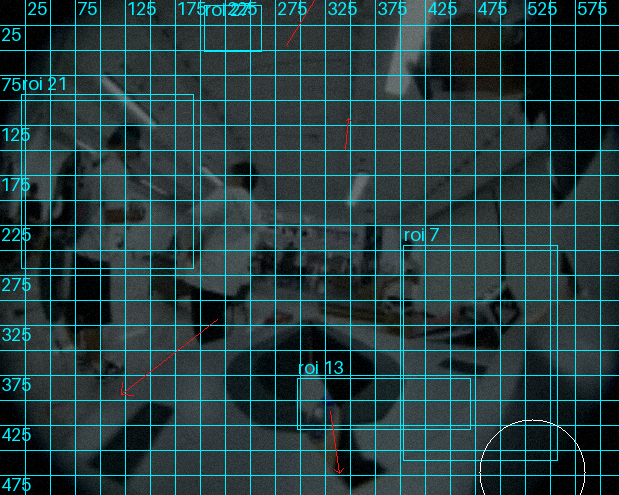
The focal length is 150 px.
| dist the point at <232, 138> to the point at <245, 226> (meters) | 2.09 |
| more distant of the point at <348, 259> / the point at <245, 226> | point at <348, 259> |
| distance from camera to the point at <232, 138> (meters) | 1.86 |
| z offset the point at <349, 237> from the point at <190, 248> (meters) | 4.42 |
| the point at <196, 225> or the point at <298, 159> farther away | point at <298, 159> |
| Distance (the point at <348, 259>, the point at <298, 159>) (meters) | 4.01 |
